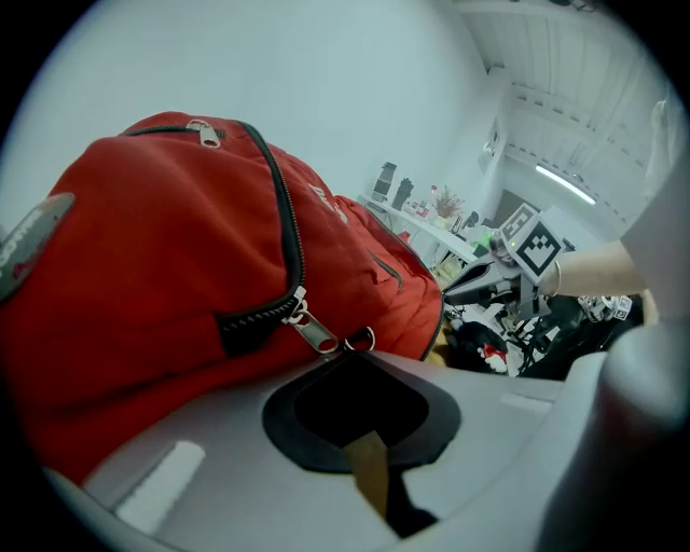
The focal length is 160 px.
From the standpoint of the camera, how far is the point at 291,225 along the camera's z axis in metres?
0.090

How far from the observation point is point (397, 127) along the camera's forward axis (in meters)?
0.839

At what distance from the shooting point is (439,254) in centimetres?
209.9

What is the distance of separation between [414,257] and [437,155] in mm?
1555

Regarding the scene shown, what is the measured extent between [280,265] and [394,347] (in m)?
0.129

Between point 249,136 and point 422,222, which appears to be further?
point 422,222

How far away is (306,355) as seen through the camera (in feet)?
0.320

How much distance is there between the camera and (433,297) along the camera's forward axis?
0.226 metres

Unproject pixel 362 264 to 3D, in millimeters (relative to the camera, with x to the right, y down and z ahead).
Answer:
(11, -8, 125)

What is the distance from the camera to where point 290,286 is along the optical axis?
0.297 feet

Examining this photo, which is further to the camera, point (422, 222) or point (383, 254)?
point (422, 222)

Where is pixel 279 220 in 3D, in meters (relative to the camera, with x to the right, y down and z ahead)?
(-0.037, -0.030, 0.083)

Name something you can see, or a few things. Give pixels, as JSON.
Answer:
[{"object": "bag", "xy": [162, 237]}]

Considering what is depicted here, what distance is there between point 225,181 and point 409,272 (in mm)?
294

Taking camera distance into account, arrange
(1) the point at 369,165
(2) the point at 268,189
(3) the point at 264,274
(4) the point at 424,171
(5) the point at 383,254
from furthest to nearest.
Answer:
(4) the point at 424,171
(1) the point at 369,165
(5) the point at 383,254
(2) the point at 268,189
(3) the point at 264,274

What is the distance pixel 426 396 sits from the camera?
57 mm

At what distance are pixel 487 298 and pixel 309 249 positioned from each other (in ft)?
0.859

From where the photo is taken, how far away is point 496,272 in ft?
0.629
